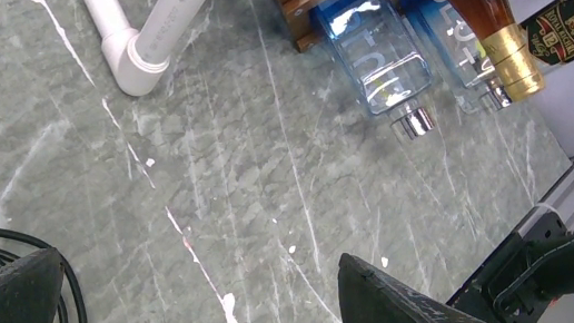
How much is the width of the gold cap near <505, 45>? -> 1.2 inches
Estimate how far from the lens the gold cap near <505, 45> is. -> 16.2 inches
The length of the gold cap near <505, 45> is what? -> 2.4 inches
